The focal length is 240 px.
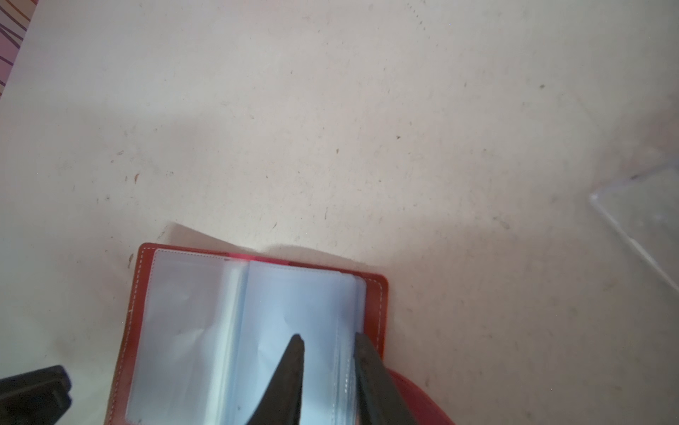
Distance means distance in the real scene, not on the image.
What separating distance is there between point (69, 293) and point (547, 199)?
0.34m

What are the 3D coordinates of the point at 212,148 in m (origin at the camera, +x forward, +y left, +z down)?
(0.177, 0.083, -0.044)

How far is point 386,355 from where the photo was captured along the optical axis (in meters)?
0.12

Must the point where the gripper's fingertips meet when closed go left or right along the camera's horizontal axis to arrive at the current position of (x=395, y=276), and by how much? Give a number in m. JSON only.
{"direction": "right", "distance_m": 0.037}

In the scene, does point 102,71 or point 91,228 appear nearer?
point 91,228

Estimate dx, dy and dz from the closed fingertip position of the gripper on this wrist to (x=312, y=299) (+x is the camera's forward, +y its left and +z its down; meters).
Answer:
(0.030, 0.006, -0.008)

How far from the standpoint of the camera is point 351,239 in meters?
0.13

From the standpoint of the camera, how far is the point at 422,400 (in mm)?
107

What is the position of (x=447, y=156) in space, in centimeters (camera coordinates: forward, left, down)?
(12.5, -6.5, -2.7)

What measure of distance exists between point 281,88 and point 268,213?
0.08 m

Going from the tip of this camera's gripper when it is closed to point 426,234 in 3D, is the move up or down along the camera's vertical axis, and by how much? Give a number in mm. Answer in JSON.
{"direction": "up", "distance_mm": 39}

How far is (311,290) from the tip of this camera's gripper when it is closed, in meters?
0.03

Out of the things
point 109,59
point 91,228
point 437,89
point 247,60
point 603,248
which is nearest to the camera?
point 603,248

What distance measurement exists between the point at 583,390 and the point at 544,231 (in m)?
0.06

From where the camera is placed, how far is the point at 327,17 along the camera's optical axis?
165 mm

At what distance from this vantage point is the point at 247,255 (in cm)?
15.0

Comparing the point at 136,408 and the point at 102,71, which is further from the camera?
the point at 102,71

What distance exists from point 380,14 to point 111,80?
258mm

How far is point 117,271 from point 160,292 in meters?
0.07

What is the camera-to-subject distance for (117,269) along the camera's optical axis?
18.8 centimetres

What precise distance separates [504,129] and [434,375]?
11.7 centimetres

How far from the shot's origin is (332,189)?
0.14 meters

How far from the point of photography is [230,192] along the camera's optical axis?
165 mm

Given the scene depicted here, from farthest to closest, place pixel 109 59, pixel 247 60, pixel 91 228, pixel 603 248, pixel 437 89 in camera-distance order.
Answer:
pixel 109 59
pixel 91 228
pixel 247 60
pixel 437 89
pixel 603 248

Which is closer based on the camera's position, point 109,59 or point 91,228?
point 91,228

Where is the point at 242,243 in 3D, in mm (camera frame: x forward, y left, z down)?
(155, 54, 20)

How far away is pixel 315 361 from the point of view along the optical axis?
4.66 inches
